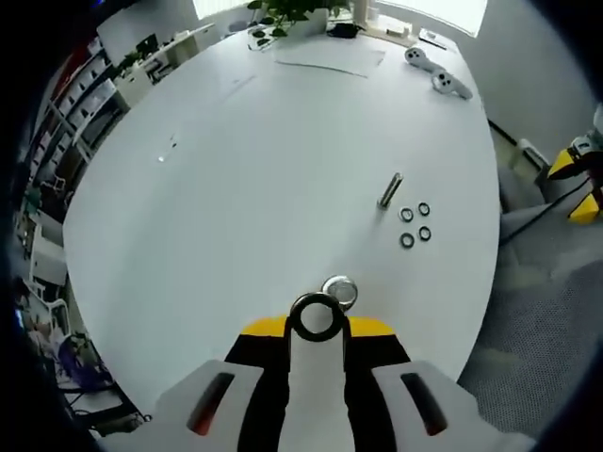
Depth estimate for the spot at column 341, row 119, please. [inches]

Somewhere near 11.2 in.

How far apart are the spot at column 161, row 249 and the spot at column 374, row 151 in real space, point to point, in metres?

About 0.339 m, straight-line.

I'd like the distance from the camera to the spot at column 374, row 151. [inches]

The camera is 10.2 in from the spot at column 374, row 151.

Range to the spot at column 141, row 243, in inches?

It's 9.1 in away.

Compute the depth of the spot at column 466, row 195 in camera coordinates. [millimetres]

232 mm.

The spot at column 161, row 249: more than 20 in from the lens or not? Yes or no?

no

